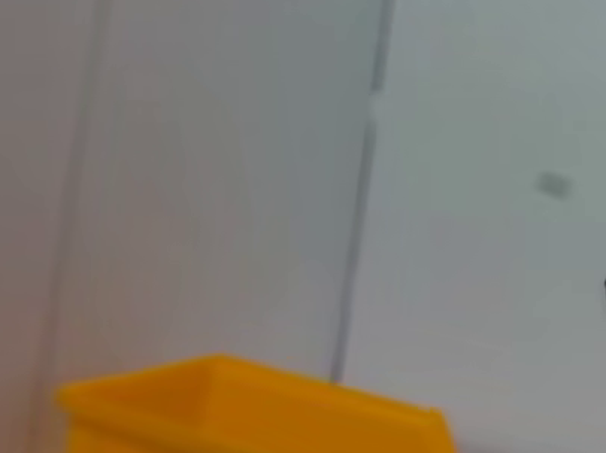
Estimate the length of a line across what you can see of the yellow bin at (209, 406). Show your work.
Real size ~ 20.0 cm
Edges: (61, 405), (403, 405)
Size in the image = 403 - 61 = 342 px
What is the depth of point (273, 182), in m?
0.796
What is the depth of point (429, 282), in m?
0.921
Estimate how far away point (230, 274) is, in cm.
74.5
